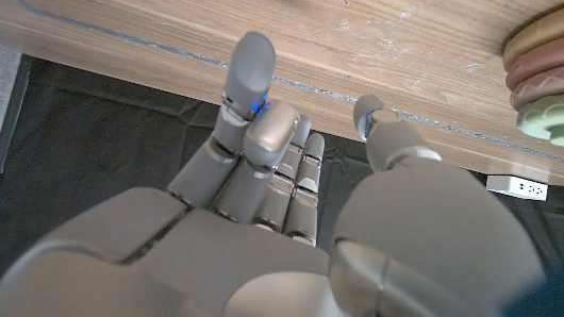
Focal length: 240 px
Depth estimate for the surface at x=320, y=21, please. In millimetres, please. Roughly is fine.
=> 232
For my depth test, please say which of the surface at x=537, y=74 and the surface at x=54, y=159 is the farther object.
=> surface at x=54, y=159
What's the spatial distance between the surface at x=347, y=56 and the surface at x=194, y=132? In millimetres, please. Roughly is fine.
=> 435
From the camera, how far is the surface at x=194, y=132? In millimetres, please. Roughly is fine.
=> 597
